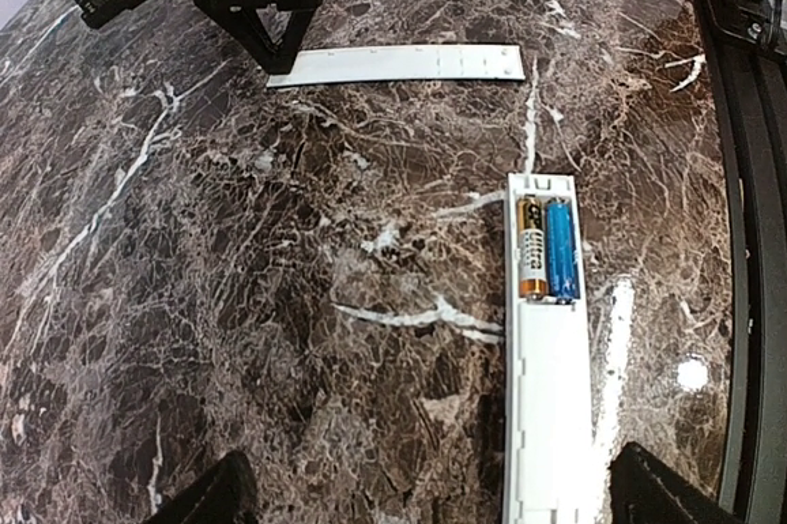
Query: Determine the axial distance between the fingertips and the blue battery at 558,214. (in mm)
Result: 112 mm.
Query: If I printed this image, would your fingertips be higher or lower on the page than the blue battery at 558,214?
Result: Lower.
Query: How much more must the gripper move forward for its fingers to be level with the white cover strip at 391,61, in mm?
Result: 218 mm.
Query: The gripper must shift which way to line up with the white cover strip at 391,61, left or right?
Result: Left.
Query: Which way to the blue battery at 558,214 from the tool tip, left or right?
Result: Right.
